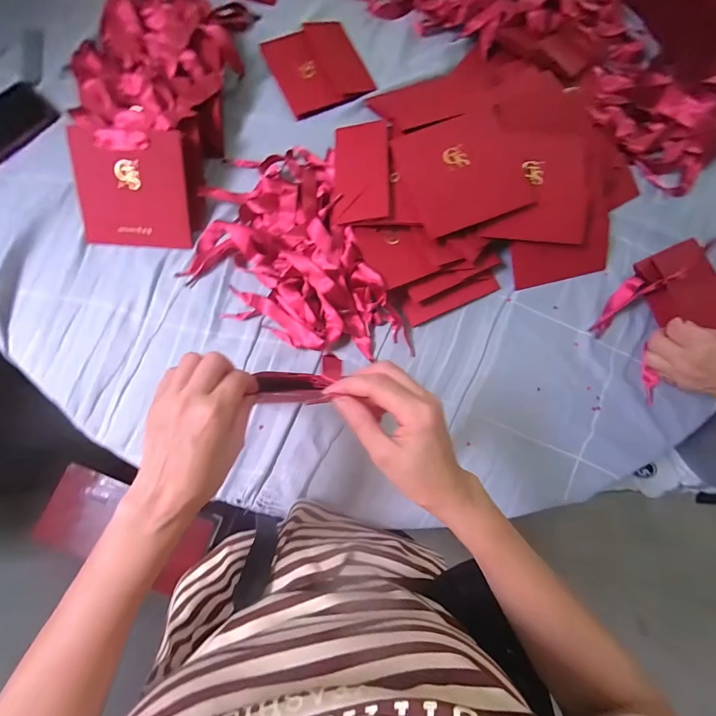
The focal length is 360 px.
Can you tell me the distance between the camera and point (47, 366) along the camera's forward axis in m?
0.451

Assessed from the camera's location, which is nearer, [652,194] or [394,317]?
[394,317]

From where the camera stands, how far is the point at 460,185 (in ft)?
1.464

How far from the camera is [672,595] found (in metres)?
1.413

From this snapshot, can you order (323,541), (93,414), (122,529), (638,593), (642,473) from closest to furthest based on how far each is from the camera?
(122,529), (323,541), (93,414), (642,473), (638,593)

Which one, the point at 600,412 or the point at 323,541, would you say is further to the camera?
the point at 600,412

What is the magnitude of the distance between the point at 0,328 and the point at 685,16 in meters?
1.036

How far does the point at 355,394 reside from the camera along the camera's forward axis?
0.865 ft

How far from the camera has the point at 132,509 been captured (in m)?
0.247

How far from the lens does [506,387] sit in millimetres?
478

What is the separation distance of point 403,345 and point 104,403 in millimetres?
386

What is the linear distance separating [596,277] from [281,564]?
0.541 m

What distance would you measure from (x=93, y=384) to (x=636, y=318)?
0.726 meters

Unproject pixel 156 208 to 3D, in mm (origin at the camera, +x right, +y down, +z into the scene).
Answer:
(-264, -197, 468)

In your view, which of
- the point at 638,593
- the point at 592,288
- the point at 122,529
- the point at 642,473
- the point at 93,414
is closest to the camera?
the point at 122,529

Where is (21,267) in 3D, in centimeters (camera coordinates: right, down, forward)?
(-43.8, -11.8, 46.5)

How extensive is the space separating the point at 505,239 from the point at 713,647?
1.891 metres

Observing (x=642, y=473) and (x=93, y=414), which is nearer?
(x=93, y=414)

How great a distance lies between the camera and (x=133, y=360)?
0.459 m

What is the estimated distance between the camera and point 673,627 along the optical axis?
1.393m

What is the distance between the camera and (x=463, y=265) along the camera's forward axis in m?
0.463

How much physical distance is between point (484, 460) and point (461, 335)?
0.166 meters

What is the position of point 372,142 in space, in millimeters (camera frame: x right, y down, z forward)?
(19, -276, 457)
